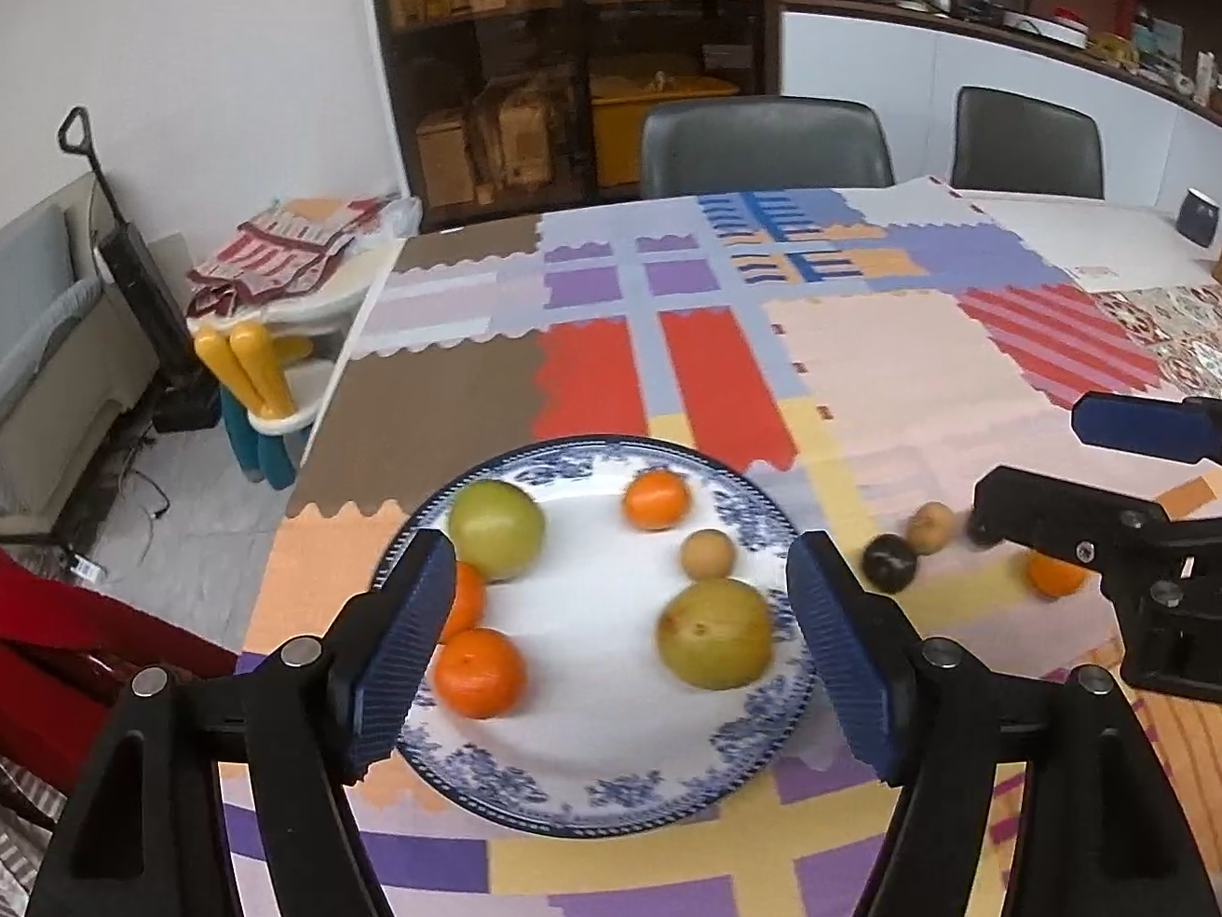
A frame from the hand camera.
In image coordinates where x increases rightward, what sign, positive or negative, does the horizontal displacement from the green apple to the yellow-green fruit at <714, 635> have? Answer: Positive
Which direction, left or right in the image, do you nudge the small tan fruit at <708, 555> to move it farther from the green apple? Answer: Right
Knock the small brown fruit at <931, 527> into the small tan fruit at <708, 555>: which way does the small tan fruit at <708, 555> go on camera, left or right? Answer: Left
